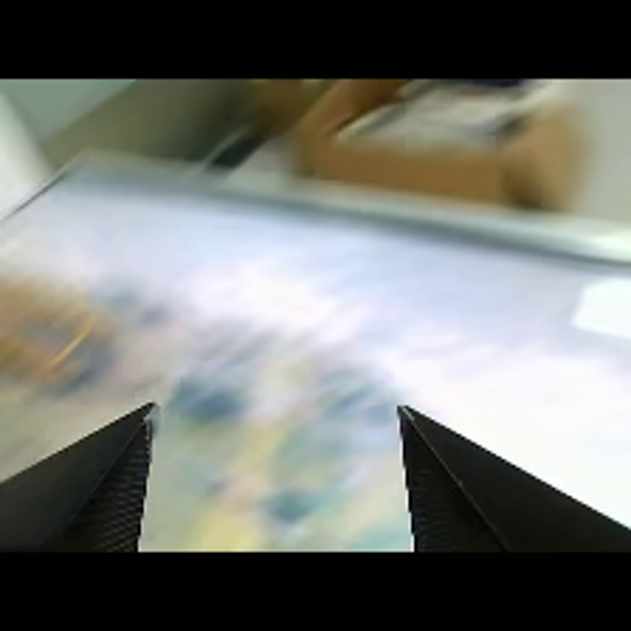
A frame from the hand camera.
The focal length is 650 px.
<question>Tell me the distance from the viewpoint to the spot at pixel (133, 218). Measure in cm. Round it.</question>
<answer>The depth is 104 centimetres.</answer>
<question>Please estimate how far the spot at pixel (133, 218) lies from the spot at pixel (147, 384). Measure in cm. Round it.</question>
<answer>It's about 39 centimetres.</answer>
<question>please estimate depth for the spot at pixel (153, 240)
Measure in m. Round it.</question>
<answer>Maybe 0.98 metres.</answer>
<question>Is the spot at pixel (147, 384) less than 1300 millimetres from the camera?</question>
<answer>Yes.</answer>
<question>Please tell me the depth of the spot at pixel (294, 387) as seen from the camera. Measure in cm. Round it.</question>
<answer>It's roughly 70 centimetres from the lens.</answer>
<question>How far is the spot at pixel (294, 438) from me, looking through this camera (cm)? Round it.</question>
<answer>I'd estimate 65 centimetres.</answer>
